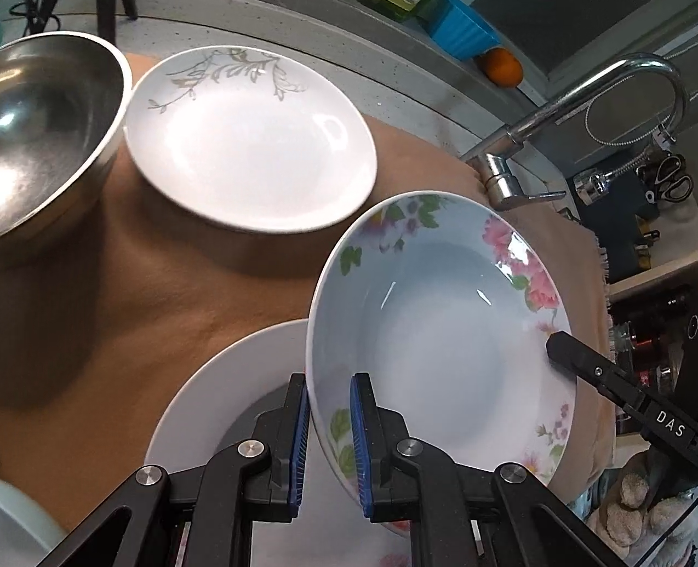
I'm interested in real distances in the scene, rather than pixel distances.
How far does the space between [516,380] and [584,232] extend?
1.583 ft

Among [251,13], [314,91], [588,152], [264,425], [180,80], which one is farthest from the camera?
[588,152]

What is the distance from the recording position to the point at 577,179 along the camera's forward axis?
409mm

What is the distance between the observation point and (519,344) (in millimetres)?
188

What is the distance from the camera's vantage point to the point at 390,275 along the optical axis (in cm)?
16.1

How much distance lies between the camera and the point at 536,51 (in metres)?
0.482

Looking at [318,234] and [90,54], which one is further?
[318,234]

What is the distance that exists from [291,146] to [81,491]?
0.265 meters

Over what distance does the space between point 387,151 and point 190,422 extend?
0.897ft

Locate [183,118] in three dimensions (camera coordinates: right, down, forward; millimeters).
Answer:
(-115, -119, 198)

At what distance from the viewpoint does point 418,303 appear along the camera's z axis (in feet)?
0.555

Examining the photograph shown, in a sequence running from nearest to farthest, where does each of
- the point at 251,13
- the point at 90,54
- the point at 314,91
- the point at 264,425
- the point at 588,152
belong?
the point at 264,425 → the point at 90,54 → the point at 314,91 → the point at 251,13 → the point at 588,152

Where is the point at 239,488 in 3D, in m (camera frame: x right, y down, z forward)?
(-0.023, 0.044, 0.060)

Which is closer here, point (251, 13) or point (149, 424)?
point (149, 424)

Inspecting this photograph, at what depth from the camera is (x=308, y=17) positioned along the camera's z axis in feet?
1.010

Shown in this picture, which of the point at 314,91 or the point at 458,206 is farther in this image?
the point at 314,91

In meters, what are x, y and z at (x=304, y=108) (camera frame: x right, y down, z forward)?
(-0.035, -0.146, 0.251)

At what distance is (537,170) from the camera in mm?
582

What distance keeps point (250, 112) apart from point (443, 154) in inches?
8.56

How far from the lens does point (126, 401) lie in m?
0.135

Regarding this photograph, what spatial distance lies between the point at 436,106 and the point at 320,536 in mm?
528

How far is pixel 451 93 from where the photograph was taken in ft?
1.400

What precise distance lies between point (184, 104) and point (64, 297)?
6.20 inches
